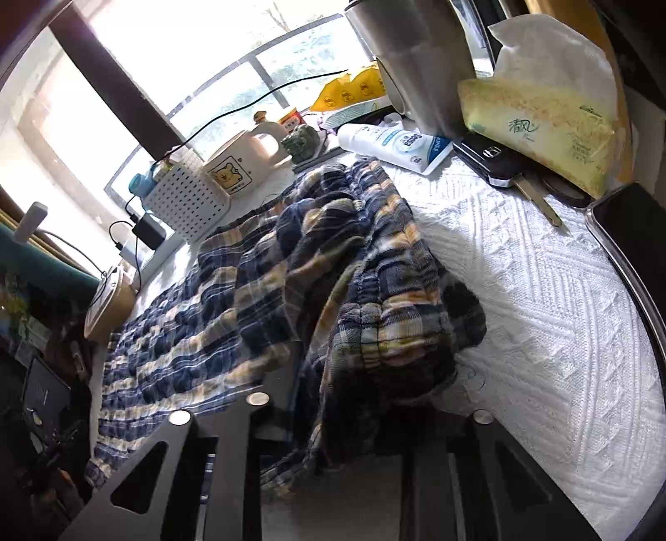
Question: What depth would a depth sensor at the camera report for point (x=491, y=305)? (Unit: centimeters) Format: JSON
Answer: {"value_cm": 10.8}

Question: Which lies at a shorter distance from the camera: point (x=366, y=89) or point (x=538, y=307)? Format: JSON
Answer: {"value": "point (x=538, y=307)"}

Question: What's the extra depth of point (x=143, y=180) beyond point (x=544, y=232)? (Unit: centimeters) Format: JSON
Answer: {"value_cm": 16.9}

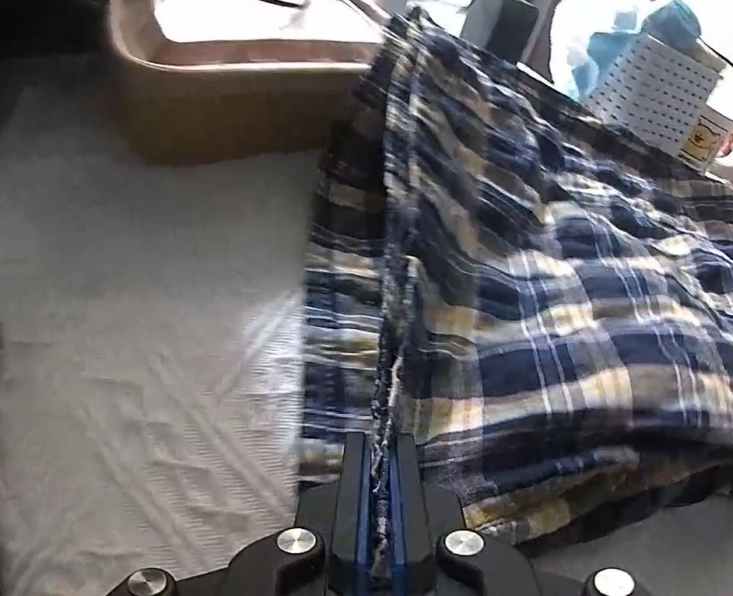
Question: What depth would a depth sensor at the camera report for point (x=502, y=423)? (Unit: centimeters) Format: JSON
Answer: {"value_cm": 13.5}

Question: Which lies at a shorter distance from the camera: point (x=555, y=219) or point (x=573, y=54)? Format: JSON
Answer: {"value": "point (x=555, y=219)"}

